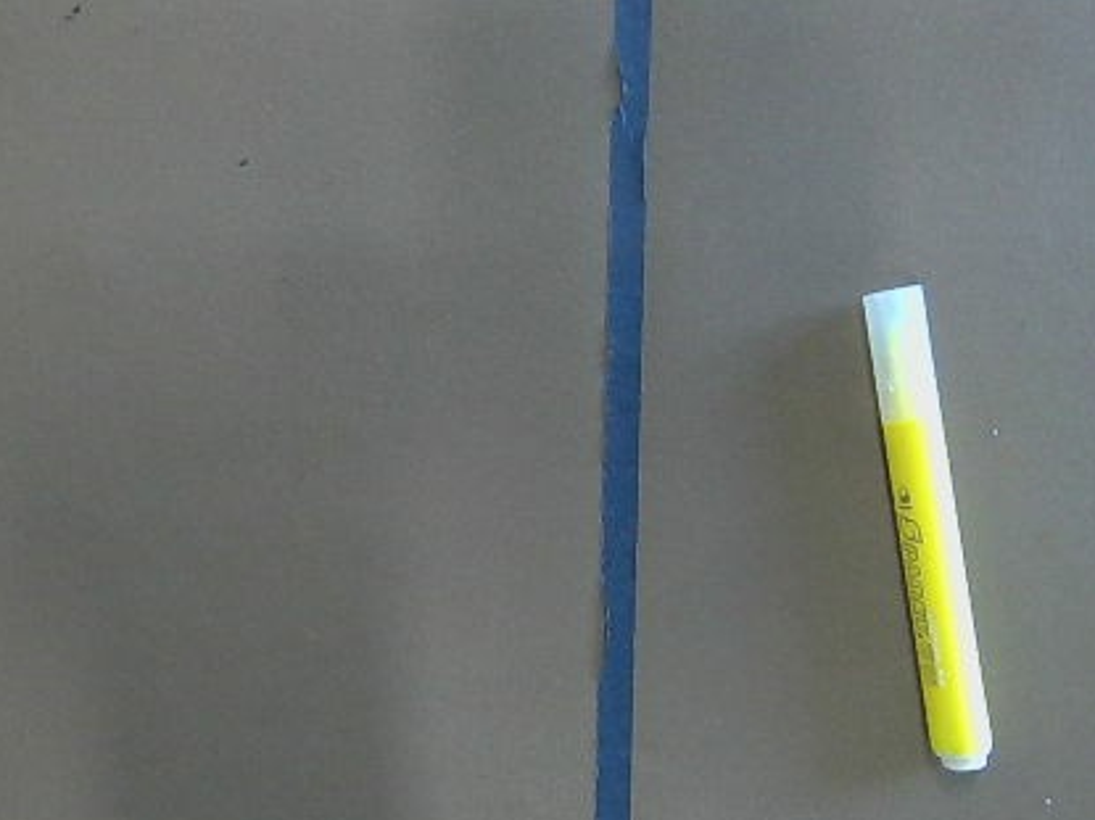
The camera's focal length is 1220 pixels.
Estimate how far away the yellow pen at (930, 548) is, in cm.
33.5
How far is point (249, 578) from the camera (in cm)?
35.5
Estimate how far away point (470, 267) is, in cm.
34.5
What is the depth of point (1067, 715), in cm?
34.0
